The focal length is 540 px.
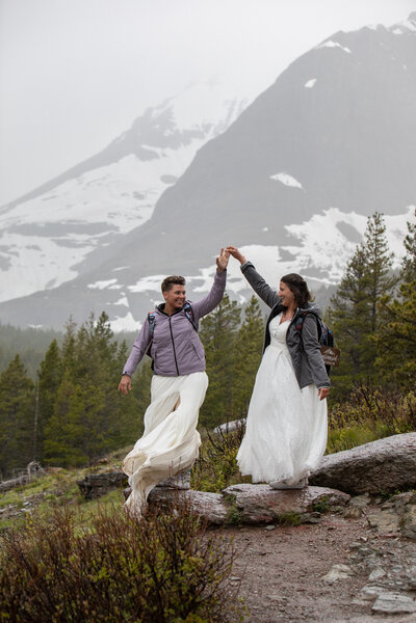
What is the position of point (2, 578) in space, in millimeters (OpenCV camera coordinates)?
(-1102, 1437, 2871)

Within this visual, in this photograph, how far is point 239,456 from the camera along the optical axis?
5.64 meters

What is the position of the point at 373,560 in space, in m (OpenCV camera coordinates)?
(1.33, 2.00, 4.30)

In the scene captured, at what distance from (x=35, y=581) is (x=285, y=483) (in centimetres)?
333

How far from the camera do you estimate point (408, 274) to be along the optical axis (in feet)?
64.6

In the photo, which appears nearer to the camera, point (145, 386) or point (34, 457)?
point (34, 457)

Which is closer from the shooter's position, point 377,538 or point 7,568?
point 7,568

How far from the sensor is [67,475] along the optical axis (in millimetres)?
23312

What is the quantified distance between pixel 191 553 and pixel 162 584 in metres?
0.31

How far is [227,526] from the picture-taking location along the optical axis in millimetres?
5582

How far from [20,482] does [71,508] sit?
37.2 feet

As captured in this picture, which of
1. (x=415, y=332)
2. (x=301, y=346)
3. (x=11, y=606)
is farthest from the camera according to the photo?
(x=415, y=332)

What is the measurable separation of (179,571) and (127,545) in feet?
1.12

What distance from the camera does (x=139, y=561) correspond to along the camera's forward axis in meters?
2.97

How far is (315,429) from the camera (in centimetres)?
545

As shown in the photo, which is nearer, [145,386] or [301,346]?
[301,346]

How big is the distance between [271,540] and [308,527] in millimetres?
441

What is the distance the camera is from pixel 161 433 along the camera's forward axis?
5.37m

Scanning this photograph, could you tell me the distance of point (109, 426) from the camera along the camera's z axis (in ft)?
133

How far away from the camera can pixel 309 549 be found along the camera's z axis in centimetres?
470

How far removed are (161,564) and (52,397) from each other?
37755 mm

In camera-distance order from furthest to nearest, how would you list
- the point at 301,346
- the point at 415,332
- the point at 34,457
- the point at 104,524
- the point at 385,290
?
the point at 34,457, the point at 385,290, the point at 415,332, the point at 301,346, the point at 104,524

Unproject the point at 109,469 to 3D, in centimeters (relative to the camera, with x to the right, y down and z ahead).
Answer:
(-357, 576, 1944)
